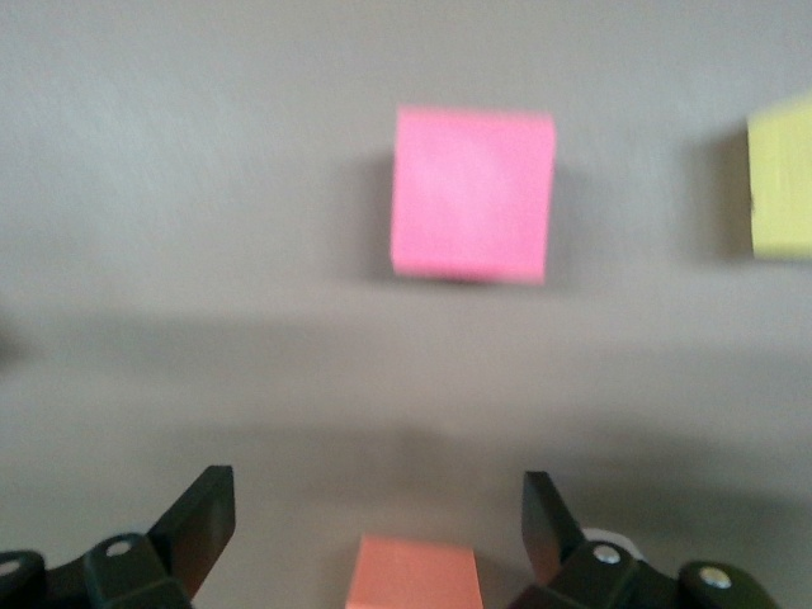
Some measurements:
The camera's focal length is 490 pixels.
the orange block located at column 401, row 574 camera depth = 23.8 centimeters
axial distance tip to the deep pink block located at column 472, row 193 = 2.9 centimeters
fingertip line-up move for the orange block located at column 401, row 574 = right: 0.6 centimeters / down: 7.3 centimeters
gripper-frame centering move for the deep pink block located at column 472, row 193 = right: 3.4 centimeters / up: 10.4 centimeters
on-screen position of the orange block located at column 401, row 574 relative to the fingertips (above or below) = below
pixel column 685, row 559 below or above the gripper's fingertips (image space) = below
